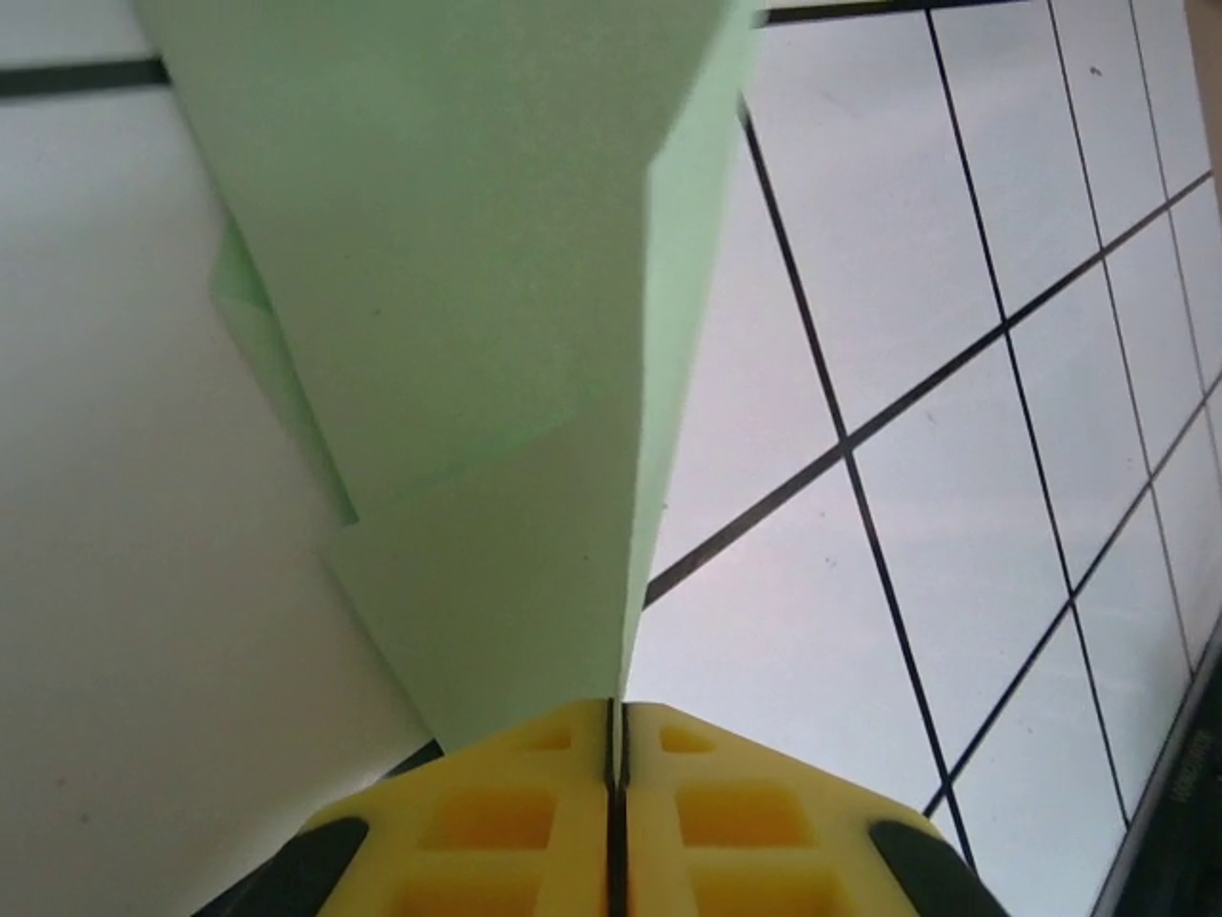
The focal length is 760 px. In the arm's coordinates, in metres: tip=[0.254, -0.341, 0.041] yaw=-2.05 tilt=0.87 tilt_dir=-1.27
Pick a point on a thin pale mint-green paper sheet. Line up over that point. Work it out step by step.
Thin pale mint-green paper sheet: at (472, 190)
Where the gripper would land: (520, 708)
Error right in the picture: about -0.011 m
Error up in the picture: about 0.075 m
Picture right, in the arm's axes = (cos(yaw), sin(yaw)) = (cos(-2.05), sin(-2.05)) = (-0.461, -0.887)
Picture up, in the arm's axes = (-sin(yaw), cos(yaw)) = (0.887, -0.461)
Move = error right * picture right + error up * picture up = -0.011 * (-0.461, -0.887) + 0.075 * (0.887, -0.461) = (0.072, -0.025) m
Target = tip + move = (0.254, -0.341) + (0.072, -0.025) = (0.326, -0.366) m
Length of the move = sqrt(0.072^2 + (-0.025)^2) = 0.076 m
Already lined up (within 0.02 m)? 0.076 >= 0.02, so no
